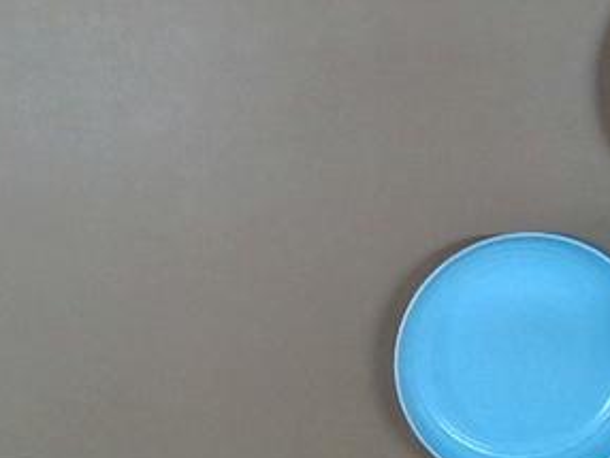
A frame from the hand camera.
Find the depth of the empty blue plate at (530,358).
Approximately 63.1 centimeters.
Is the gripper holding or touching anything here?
Nothing that can be seen
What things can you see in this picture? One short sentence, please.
There is a blue plate on a plain grayish-brown surface, plus a sliver of something dark at the right edge.
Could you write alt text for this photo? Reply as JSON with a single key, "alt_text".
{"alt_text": "A round blue plate with nothing on it, partly cut off at the lower right of a plain grayish-brown surface."}
